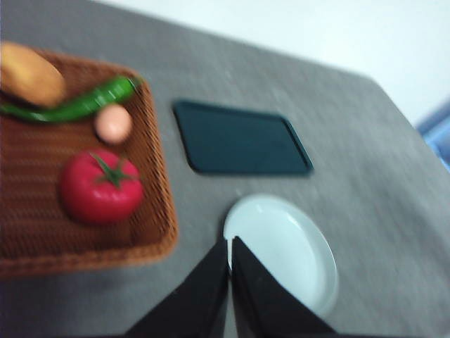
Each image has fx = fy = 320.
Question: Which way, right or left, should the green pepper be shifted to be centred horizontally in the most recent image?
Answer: Right

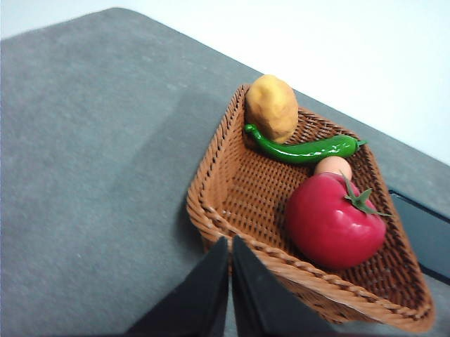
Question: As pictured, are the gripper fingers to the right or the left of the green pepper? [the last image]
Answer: Left

